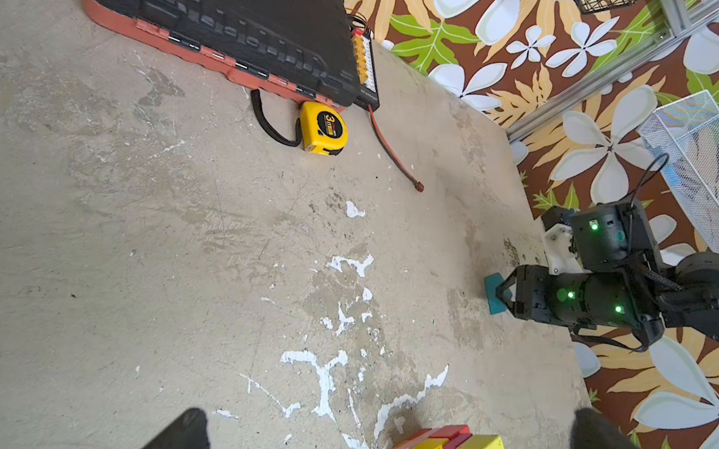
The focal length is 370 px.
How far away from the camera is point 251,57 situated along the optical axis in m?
0.375

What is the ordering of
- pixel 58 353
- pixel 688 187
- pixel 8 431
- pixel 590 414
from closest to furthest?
pixel 590 414 < pixel 8 431 < pixel 58 353 < pixel 688 187

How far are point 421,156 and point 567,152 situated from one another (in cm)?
48.5

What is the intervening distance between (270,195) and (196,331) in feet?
0.461

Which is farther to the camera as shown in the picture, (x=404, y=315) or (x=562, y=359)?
(x=562, y=359)

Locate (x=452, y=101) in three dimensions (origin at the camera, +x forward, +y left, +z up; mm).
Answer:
(758, -198, 241)

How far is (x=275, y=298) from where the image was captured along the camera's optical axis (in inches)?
13.54

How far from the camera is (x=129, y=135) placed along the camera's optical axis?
1.037 ft

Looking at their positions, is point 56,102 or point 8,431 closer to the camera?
point 8,431

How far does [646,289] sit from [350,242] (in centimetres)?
30.6

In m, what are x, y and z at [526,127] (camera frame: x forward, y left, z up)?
(0.919, -0.435, 0.236)

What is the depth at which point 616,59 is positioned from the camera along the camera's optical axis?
0.777m

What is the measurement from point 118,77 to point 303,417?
0.312 m

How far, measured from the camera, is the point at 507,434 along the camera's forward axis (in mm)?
482

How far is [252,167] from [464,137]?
48.9cm

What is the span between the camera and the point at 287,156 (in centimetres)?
41.3

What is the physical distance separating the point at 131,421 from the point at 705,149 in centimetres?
93.2

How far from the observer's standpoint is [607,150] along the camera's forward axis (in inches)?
30.97

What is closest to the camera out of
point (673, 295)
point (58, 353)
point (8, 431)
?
point (8, 431)

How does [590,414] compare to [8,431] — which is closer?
[590,414]

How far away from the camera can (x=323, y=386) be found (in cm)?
34.1

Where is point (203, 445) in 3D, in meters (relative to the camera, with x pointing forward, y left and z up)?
(0.097, 0.039, -0.052)

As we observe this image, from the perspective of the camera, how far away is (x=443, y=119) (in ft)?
2.299
